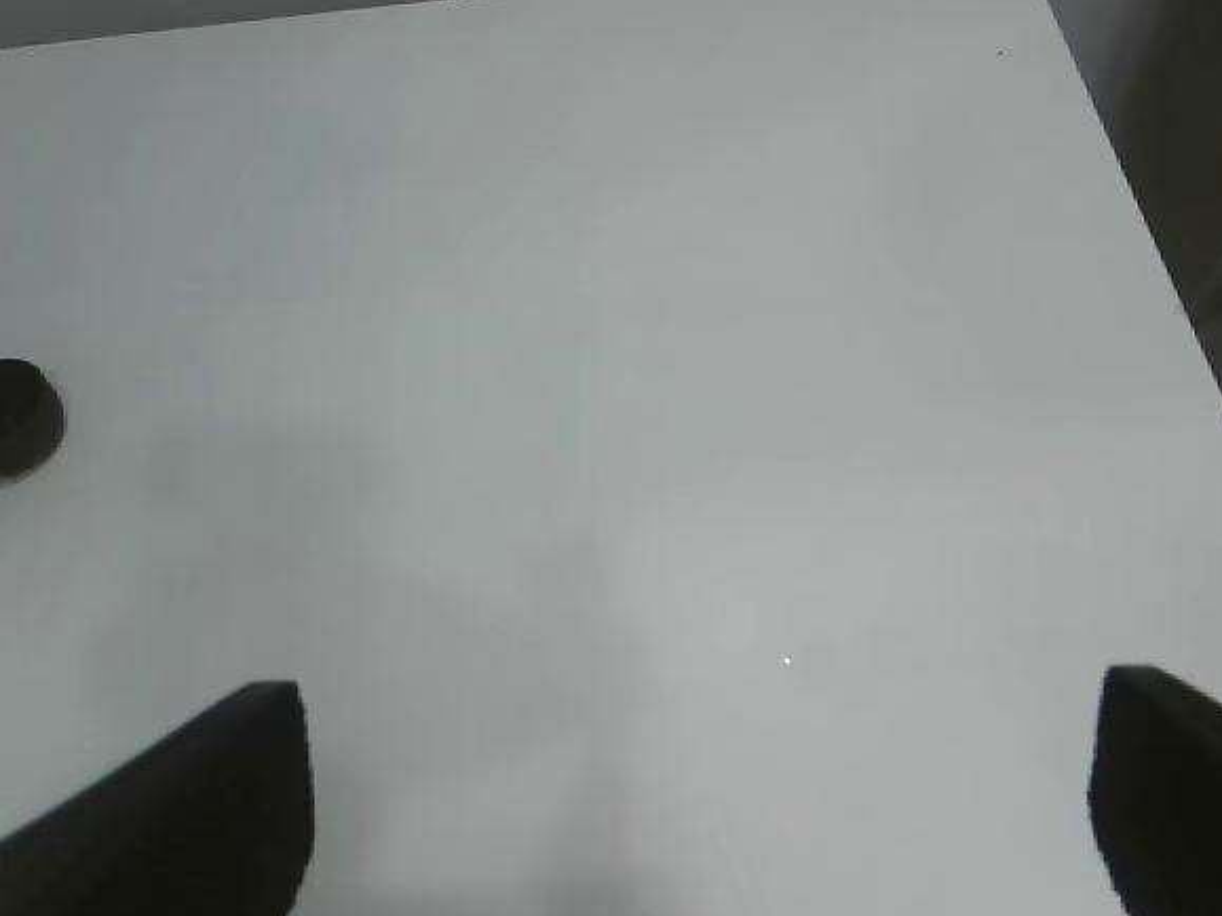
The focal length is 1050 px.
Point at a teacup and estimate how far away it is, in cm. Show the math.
Position in the image: (22, 416)
Endpoints: (32, 364), (32, 471)
Size in pixels = 471 - 364 = 107 px
Actual size ~ 4.8 cm
Depth = focal length * actual size / size in pixels = 1050 * 4.8 / 107 = 47.1 cm
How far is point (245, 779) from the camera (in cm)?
10.4
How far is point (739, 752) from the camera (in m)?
0.39
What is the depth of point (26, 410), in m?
0.46
